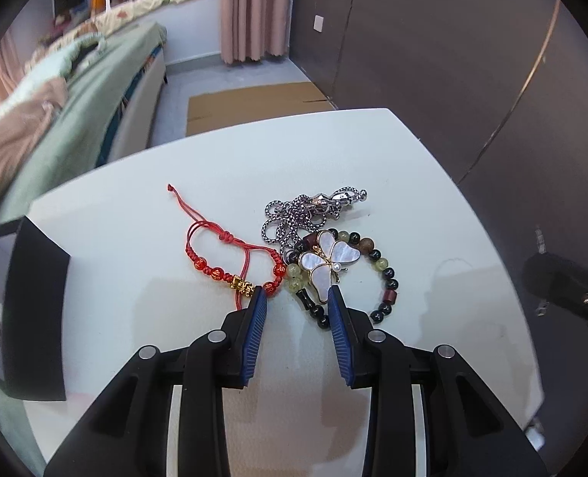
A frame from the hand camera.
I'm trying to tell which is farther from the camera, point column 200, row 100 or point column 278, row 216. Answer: point column 200, row 100
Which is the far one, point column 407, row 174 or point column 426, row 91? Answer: point column 426, row 91
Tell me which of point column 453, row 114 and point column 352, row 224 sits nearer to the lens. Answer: point column 352, row 224
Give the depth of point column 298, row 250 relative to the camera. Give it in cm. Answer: 14 cm
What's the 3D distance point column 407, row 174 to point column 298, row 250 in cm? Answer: 12 cm
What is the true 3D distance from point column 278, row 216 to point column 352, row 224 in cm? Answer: 5 cm
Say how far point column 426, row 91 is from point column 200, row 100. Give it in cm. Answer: 103 cm
